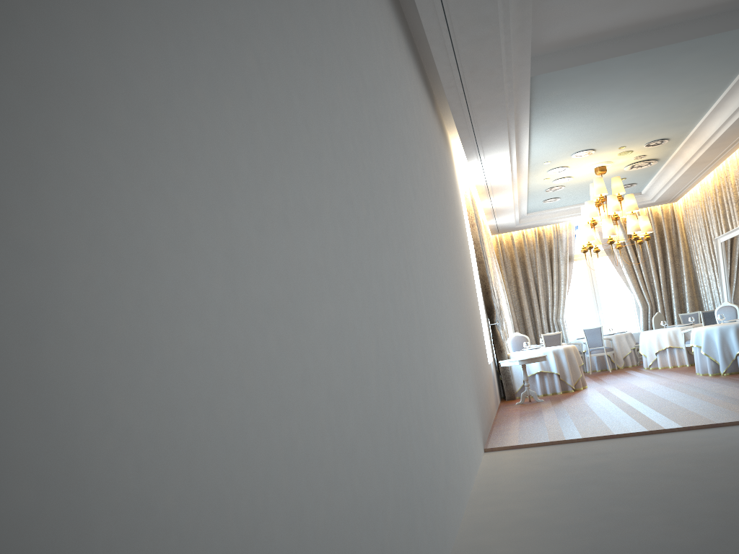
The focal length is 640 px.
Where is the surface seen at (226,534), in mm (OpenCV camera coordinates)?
(-282, 507, 1258)

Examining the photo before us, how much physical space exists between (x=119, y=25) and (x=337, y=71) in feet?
6.14

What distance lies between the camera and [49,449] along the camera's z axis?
85 centimetres

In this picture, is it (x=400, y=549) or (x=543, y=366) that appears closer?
(x=400, y=549)

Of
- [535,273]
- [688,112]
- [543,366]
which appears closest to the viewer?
[688,112]

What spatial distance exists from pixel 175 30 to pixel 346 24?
2.13 metres

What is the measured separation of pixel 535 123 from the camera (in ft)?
32.3

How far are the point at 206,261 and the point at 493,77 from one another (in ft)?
21.3

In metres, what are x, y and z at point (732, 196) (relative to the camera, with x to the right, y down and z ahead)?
(7.48, -1.66, 13.18)

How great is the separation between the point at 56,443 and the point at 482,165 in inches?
417

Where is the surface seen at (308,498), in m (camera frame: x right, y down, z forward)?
(-0.16, 0.59, 1.72)

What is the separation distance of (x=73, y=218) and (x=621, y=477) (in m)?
4.95

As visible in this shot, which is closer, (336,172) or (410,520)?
(336,172)

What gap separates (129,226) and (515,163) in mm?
10653

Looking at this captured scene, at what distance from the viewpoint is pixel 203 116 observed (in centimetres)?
148

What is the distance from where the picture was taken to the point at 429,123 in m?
7.18

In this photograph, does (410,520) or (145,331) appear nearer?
(145,331)

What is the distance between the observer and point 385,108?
13.9 ft

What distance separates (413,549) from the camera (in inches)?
112

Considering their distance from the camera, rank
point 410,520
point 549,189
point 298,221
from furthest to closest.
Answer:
point 549,189, point 410,520, point 298,221

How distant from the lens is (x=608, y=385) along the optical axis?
39.2ft

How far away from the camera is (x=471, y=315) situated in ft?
28.0

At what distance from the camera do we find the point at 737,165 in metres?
12.6
